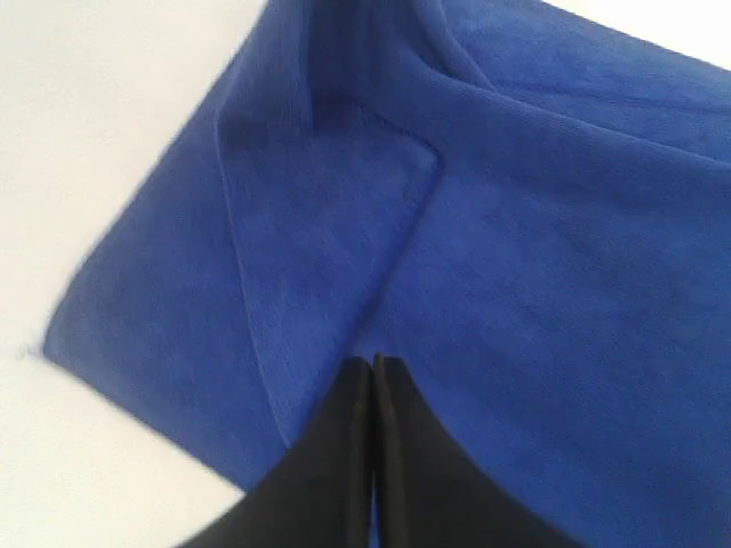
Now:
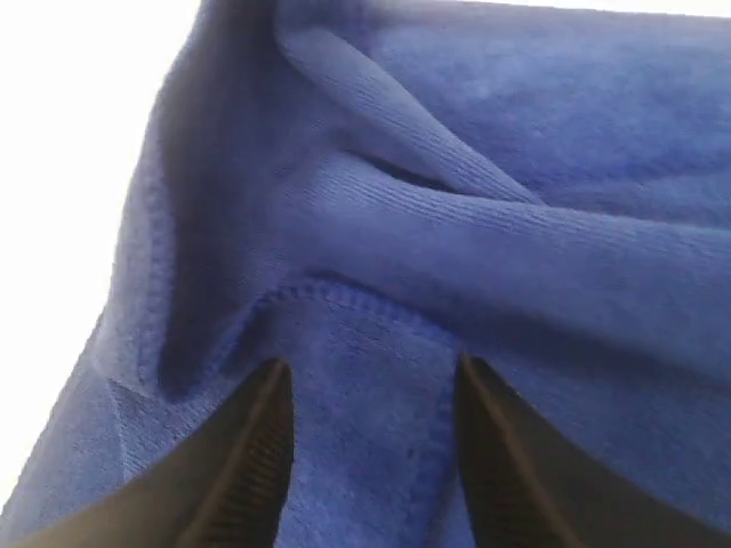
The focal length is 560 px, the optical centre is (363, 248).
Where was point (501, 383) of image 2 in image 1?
on the gripper
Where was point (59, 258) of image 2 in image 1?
[141, 65]
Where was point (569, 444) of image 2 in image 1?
on the gripper
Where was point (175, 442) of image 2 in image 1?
on the gripper
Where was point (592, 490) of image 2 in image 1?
on the gripper
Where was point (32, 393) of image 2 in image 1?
[120, 153]
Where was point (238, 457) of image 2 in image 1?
on the gripper
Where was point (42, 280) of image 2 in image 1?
[126, 78]
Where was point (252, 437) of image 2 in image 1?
on the gripper
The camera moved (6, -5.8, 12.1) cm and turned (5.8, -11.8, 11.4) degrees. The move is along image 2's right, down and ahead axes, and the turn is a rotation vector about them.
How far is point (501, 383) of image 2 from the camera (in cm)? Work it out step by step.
Same point in image 1: it moves with the camera, so can't triangulate
Depth by eye: about 10.2 cm
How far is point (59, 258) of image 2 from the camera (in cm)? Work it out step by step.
Same point in image 1: (141, 65)
Lens distortion: small
Corrected for the turn = (141, 65) rotated by (-5.8, 11.8, -11.4) degrees = (246, 167)
Shift in x = 246 - 59 = 187 px
Pixels from centre = 246 - 363 = -117 px
Depth = (focal length * move right - pixels from centre * move ahead) / shift = (560 * 6 - (-117) * 12.1) / 187 = (3360 - (-1415.7)) / 187 = 4775.7 / 187 = 25.5 cm
